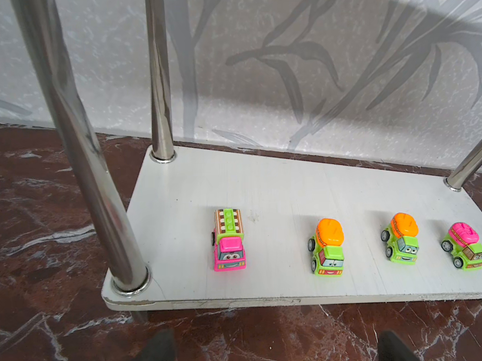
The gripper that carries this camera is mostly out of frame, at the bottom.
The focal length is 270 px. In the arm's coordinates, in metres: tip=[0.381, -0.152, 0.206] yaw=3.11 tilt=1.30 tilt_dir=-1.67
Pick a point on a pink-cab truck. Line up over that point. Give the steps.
Pink-cab truck: at (227, 235)
Going straight down, the gripper lands: below the image
Offset right in the image ≈ -0.023 m
Offset up in the image ≈ 0.120 m
Image right, in the arm's axes = (cos(yaw), sin(yaw)) = (cos(3.11), sin(3.11)) = (-1.000, 0.032)
Image up, in the arm's axes = (-sin(yaw), cos(yaw)) = (-0.032, -1.000)
Move = offset right * image right + offset up * image up = -0.023 * (-1.000, 0.032) + 0.120 * (-0.032, -1.000) = (0.019, -0.121) m
New position = tip + move = (0.381, -0.152) + (0.019, -0.121) = (0.400, -0.273) m
Distance to move = sqrt(0.019^2 + (-0.121)^2) = 0.122 m
Lined up before the move (within 0.02 m)? 0.122 >= 0.02, so no
